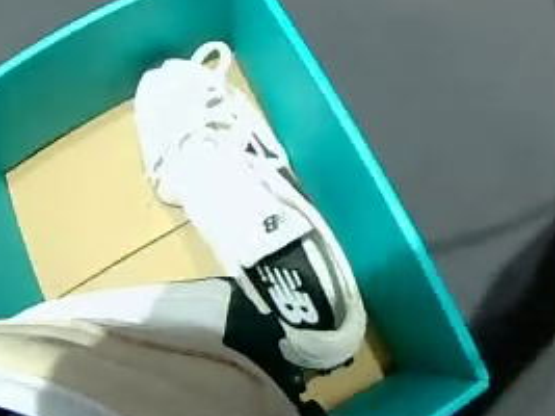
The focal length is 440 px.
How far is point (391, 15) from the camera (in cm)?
44.5
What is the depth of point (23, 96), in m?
0.27
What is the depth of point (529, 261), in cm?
45.0
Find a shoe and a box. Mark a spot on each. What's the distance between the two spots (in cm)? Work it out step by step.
Shoe: pixel (217, 163), depth ≈ 29.5 cm
Box: pixel (69, 80), depth ≈ 29.1 cm
Offset in the image plane ≈ 16.2 cm
Depth offset = 29.5 − 29.1 = 0.4 cm
Distance = √(offset in the image plane² + depth offset²) = √(16.2² + 0.4²) = 16.2 cm
